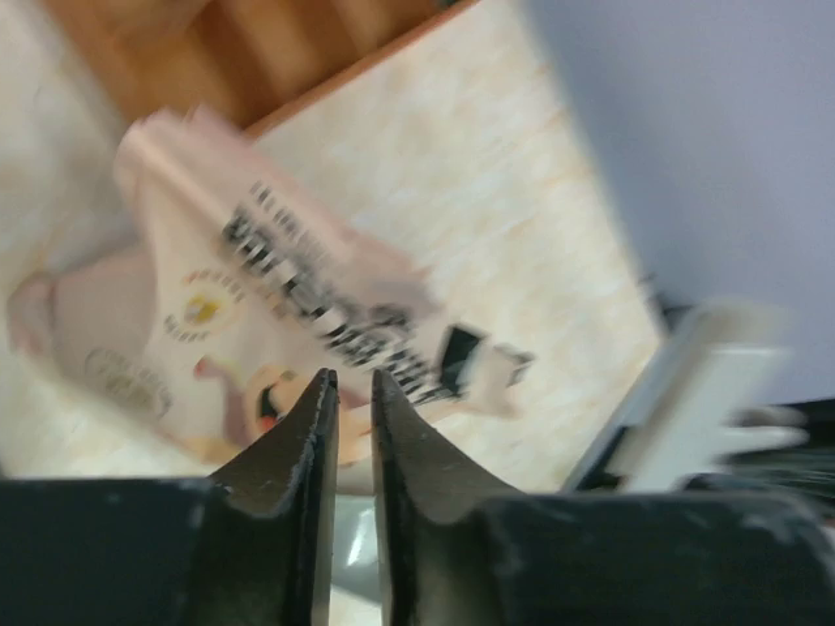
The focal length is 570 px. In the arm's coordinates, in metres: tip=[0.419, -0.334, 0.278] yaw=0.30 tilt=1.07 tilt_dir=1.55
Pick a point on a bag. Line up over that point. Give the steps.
Bag: pixel (255, 296)
Going straight down, the gripper lands at: (195, 380)
Offset right in the image ≈ 0.014 m
Offset up in the image ≈ 0.040 m
Image right, in the arm's axes = (cos(yaw), sin(yaw)) = (cos(0.30), sin(0.30)) = (0.955, 0.296)
Image up, in the arm's axes = (-sin(yaw), cos(yaw)) = (-0.296, 0.955)
Move = offset right × image right + offset up × image up = 0.014 × (0.955, 0.296) + 0.040 × (-0.296, 0.955) = (0.002, 0.042) m
Target = tip + move = (0.419, -0.334) + (0.002, 0.042) = (0.421, -0.292) m
Length of the move = √(0.002² + 0.042²) = 0.042 m
Lined up to begin with (within 0.02 m)? 0.042 ≥ 0.02, so no
